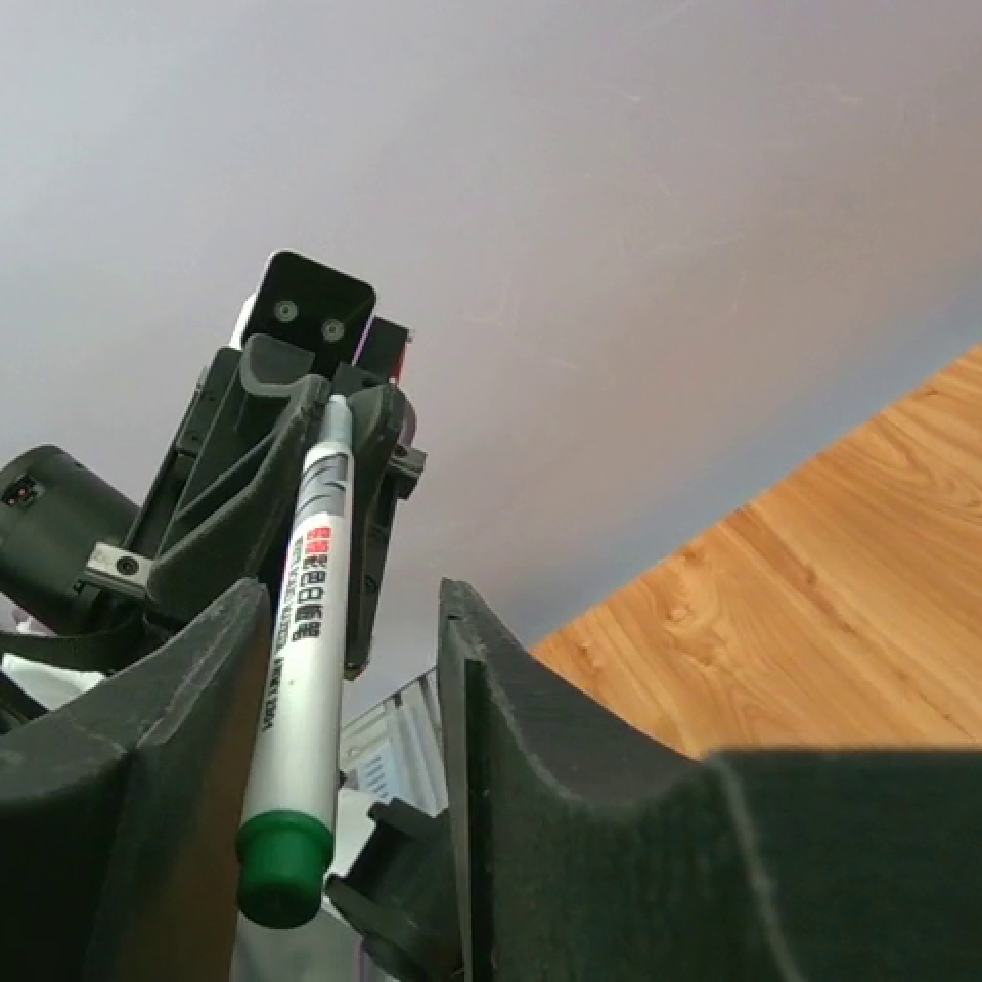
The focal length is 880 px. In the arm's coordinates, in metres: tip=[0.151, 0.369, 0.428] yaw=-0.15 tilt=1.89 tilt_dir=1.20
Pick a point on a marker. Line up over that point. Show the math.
Marker: pixel (285, 843)
Spot straight below the gripper: (353, 601)
Error right in the image ≈ 0.003 m
Error up in the image ≈ -0.060 m
Image right, in the arm's axes = (cos(yaw), sin(yaw)) = (cos(-0.15), sin(-0.15)) = (0.989, -0.149)
Image up, in the arm's axes = (-sin(yaw), cos(yaw)) = (0.149, 0.989)
Move = error right · image right + error up · image up = 0.003 · (0.989, -0.149) + (-0.060) · (0.149, 0.989) = (-0.006, -0.060) m
Target = tip + move = (0.151, 0.369) + (-0.006, -0.060) = (0.145, 0.309) m
Distance to move = √((-0.006)² + (-0.060)²) = 0.060 m
Lined up before moving (within 0.02 m)? 0.060 ≥ 0.02, so no
